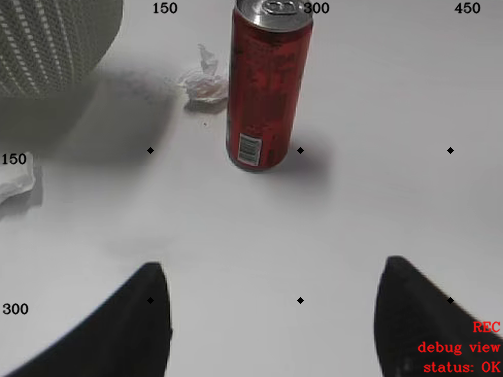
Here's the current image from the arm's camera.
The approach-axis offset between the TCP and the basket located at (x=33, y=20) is 250 millimetres.
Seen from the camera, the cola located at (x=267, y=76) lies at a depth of 358 millimetres.
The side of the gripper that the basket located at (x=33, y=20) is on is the left.
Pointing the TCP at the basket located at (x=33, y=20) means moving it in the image up.
